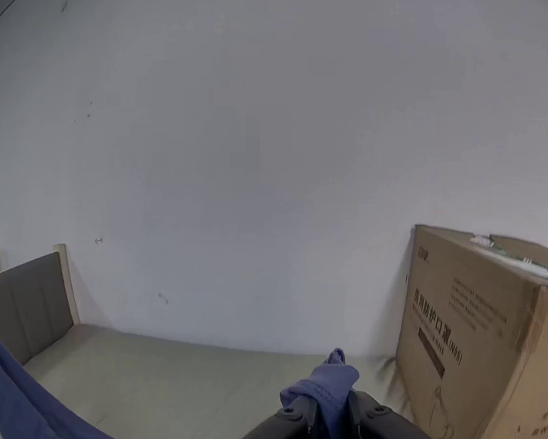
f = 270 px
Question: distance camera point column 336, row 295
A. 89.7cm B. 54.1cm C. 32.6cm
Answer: A. 89.7cm

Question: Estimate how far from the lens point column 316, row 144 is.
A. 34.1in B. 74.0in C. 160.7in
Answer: A. 34.1in

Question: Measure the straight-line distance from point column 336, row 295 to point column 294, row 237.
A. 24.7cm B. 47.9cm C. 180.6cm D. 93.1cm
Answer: A. 24.7cm

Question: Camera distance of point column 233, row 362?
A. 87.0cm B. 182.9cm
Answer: A. 87.0cm

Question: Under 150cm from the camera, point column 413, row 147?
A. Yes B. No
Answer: A. Yes

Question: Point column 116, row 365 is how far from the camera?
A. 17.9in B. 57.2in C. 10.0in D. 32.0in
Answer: D. 32.0in

